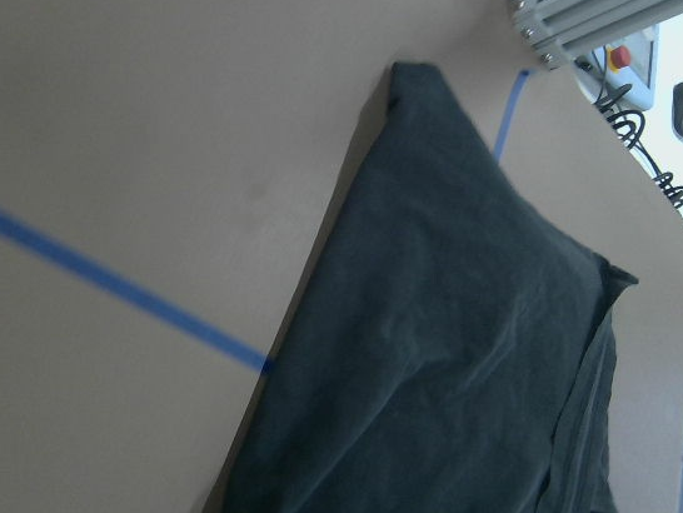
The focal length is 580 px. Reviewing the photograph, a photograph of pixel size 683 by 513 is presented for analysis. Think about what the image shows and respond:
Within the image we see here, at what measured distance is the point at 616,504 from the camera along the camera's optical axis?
1.721 ft

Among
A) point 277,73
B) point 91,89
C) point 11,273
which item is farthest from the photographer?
point 277,73

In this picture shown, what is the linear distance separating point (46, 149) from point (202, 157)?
3.04 inches

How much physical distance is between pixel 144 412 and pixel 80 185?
111mm

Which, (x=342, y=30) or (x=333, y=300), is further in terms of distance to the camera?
(x=342, y=30)

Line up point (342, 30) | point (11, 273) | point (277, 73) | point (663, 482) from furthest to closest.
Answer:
point (663, 482), point (342, 30), point (277, 73), point (11, 273)

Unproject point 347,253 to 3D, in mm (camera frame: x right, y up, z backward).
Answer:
(3, 2, -361)

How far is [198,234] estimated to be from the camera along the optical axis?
30.4 centimetres

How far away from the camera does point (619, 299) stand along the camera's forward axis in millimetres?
578

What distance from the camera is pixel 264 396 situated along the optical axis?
12.32 inches

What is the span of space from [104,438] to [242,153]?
0.164 meters

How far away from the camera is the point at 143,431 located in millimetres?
271

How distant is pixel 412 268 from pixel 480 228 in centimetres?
8.2

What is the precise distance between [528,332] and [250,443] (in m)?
0.262

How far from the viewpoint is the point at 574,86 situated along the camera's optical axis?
0.574 m

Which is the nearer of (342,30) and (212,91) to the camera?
(212,91)

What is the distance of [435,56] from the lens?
0.448 meters

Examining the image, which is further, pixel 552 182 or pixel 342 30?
pixel 552 182

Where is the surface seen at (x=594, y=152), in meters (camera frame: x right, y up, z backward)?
(0.253, 0.104, -0.584)

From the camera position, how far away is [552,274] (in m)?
0.499

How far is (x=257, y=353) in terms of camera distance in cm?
31.6

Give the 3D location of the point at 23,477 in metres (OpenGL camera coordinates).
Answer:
(-0.132, -0.092, -0.238)

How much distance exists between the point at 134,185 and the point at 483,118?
0.983ft
